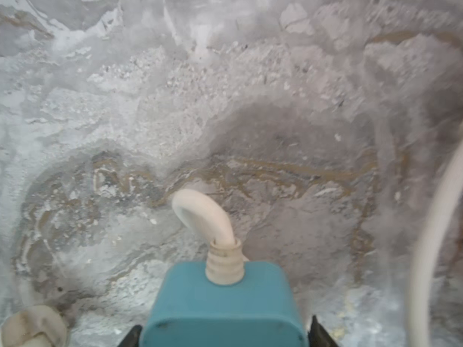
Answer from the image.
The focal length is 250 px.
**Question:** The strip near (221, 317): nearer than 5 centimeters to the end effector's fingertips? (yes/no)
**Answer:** yes

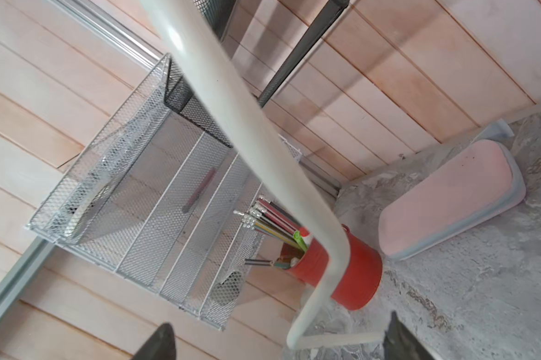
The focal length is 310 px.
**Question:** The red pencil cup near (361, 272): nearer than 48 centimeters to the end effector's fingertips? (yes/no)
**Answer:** yes

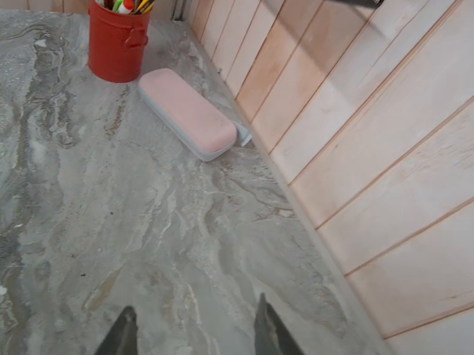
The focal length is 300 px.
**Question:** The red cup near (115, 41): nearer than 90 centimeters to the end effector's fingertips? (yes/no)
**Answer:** yes

